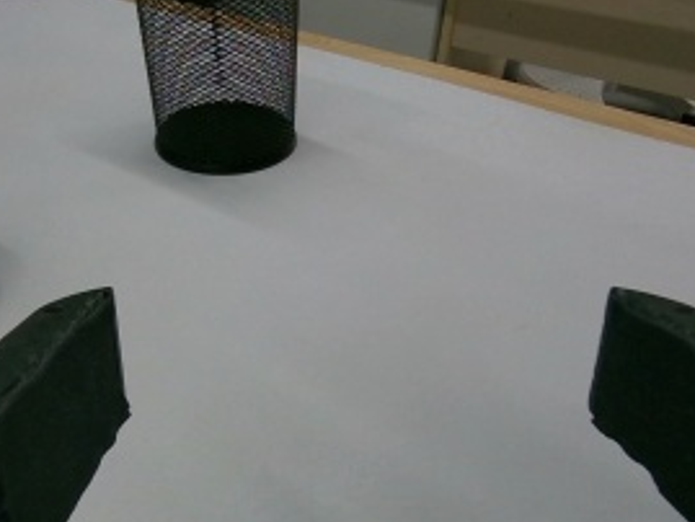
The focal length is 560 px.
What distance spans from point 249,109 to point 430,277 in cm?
12.7

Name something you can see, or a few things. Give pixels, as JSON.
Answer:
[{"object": "mesh cup", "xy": [220, 68]}]

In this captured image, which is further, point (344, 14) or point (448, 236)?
point (344, 14)

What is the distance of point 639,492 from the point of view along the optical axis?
171mm

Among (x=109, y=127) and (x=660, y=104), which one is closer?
(x=109, y=127)

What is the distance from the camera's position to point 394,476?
167 millimetres

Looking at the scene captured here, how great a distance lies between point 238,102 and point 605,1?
1242 millimetres

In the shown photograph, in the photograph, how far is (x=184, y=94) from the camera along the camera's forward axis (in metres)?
0.28

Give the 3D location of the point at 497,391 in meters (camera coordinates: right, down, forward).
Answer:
(0.052, 0.045, 0.197)

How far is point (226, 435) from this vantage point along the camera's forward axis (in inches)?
6.80

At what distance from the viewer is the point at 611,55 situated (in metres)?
1.31

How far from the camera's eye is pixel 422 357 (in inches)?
8.15

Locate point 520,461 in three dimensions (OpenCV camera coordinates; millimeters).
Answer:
(53, 62, 175)

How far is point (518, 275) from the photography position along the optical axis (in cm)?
25.1

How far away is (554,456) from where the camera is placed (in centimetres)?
17.8

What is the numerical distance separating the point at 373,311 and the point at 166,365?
0.270 feet

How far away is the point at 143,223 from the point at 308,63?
0.796 feet

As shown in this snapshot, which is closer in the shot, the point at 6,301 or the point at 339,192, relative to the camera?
the point at 6,301
